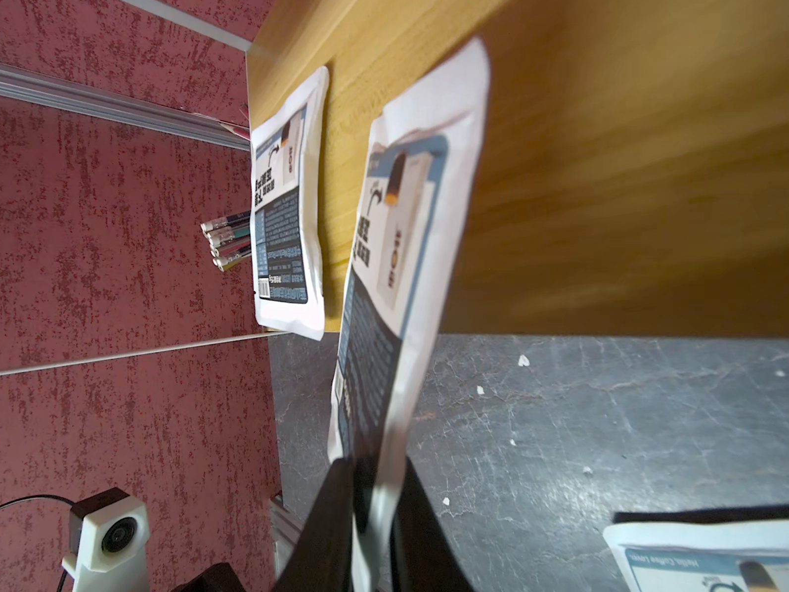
Operator: Does the direction the gripper faces take it within 4 cm of the bag near (284,139)? Reply YES or NO.
Robot: NO.
Operator: Would a 27 cm advance of the TCP along its approach vector fall short of the bag near (284,139)? Reply YES or NO.
Robot: NO.
